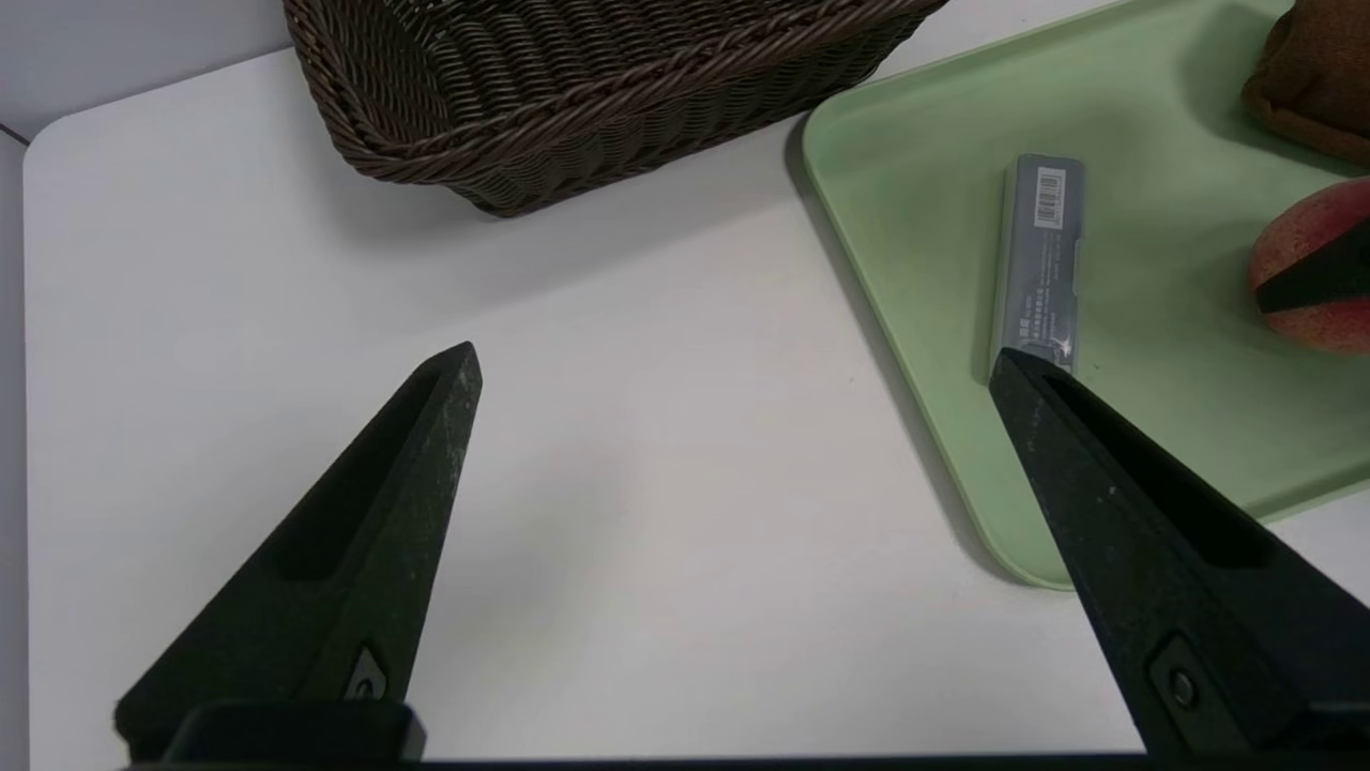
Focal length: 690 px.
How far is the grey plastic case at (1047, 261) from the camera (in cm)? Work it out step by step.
Actual size ≈ 3.5 cm
Edges: (1000, 260), (1077, 263)
Size in pixels = √((1077 − 1000)² + (263 − 260)²) = 77 px
Depth = focal length × actual size ÷ size in pixels = 690 × 3.5 ÷ 77 = 31.4 cm
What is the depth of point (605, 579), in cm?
31.0
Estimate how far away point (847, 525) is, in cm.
30.9
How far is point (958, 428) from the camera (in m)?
0.317
